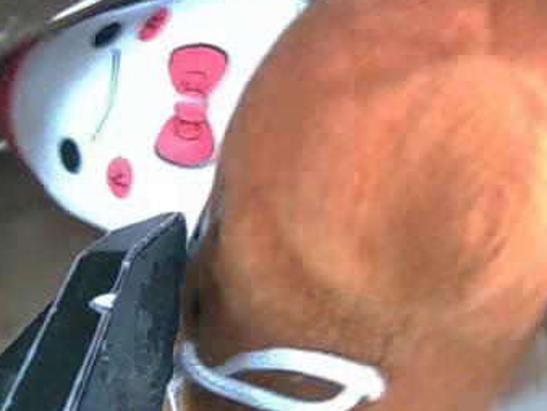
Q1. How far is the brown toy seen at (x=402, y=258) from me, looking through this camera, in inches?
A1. The depth is 2.8 in.

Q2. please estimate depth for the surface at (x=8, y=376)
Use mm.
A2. Somewhere near 69 mm.

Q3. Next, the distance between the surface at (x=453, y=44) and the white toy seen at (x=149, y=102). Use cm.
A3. That's roughly 8.7 cm.

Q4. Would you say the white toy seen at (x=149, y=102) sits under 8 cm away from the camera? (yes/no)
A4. no

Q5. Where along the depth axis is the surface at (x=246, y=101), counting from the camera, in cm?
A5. The surface at (x=246, y=101) sits about 8.4 cm away.

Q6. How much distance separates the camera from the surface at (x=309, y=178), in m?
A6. The surface at (x=309, y=178) sits about 0.072 m away.

